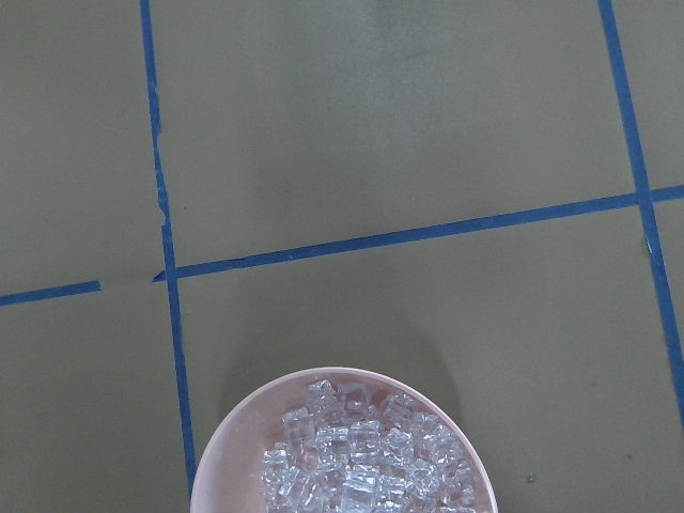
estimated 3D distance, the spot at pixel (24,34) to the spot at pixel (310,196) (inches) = 14
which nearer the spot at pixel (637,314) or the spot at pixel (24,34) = spot at pixel (637,314)
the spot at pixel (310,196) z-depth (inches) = 17
